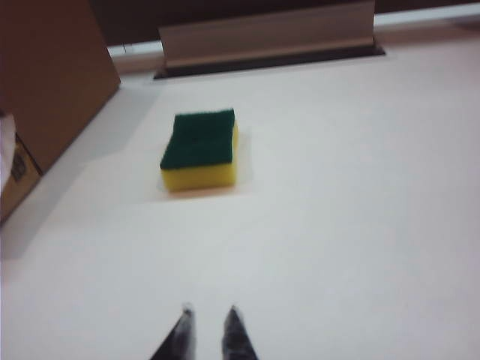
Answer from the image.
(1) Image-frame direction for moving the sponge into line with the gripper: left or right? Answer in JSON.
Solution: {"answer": "right"}
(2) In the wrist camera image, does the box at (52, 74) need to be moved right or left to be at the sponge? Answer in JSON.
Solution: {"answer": "right"}
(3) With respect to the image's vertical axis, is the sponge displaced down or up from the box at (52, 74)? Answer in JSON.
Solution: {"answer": "down"}
